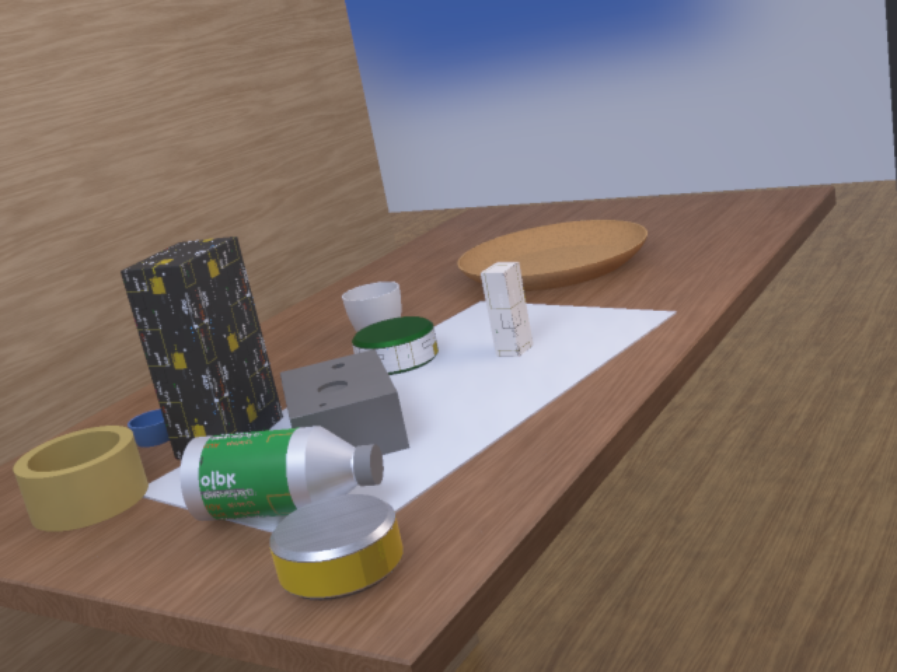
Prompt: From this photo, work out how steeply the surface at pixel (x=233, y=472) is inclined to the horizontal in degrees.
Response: 60

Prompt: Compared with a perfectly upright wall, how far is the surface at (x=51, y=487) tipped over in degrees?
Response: 0

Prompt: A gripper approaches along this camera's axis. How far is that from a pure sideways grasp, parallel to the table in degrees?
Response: 18

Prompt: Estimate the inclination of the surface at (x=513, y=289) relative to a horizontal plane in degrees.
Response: 89

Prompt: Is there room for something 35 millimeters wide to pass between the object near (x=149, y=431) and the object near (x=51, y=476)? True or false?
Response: true

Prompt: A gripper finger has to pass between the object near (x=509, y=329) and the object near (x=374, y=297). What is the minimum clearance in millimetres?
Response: 151

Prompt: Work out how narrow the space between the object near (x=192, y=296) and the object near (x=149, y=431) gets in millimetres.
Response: 36

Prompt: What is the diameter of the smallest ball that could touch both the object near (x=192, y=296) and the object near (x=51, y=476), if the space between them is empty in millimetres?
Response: 36

